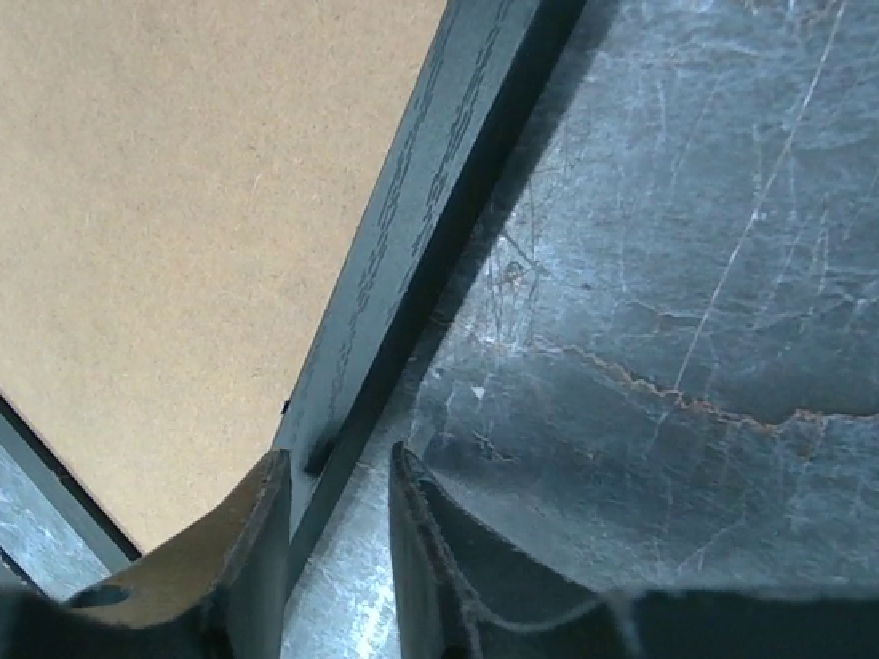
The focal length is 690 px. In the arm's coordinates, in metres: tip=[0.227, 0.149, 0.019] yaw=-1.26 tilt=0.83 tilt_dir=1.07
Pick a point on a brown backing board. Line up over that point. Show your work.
Brown backing board: at (98, 163)
Where the gripper would land: (342, 462)
Offset right in the picture ≈ -0.081 m
Offset up in the picture ≈ 0.062 m
Picture right, in the arm's axes = (cos(yaw), sin(yaw)) = (cos(-1.26), sin(-1.26)) = (0.306, -0.952)
Picture up, in the arm's axes = (-sin(yaw), cos(yaw)) = (0.952, 0.306)
Move = offset right * picture right + offset up * picture up = -0.081 * (0.306, -0.952) + 0.062 * (0.952, 0.306) = (0.034, 0.096) m
New position = tip + move = (0.227, 0.149) + (0.034, 0.096) = (0.261, 0.245) m
Length of the move = sqrt(0.034^2 + 0.096^2) = 0.102 m
Lined up before the move (within 0.02 m)? 0.102 >= 0.02, so no
